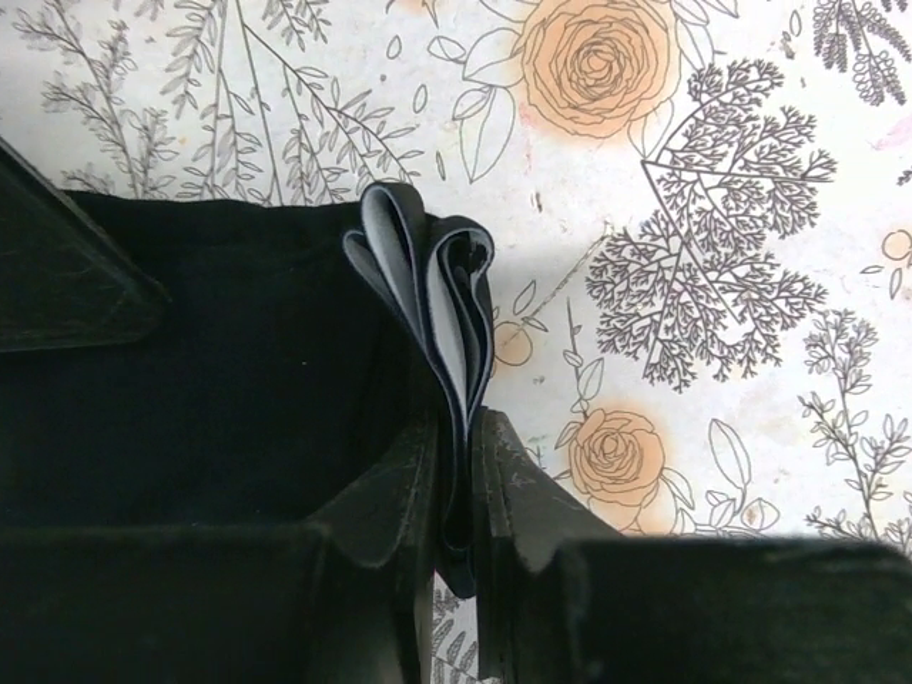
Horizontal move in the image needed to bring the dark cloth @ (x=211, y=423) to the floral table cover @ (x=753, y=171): right.
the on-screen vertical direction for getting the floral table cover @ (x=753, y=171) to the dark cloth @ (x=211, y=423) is down
